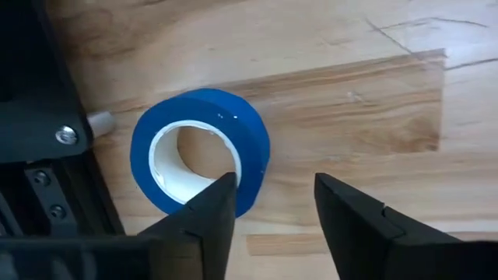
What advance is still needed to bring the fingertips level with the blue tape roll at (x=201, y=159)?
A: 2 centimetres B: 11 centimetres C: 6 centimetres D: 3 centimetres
D
